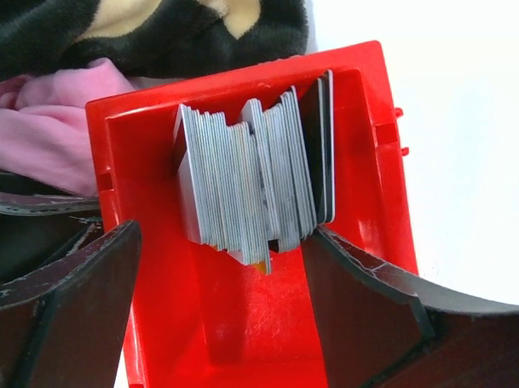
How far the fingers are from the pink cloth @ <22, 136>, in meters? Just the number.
0.108
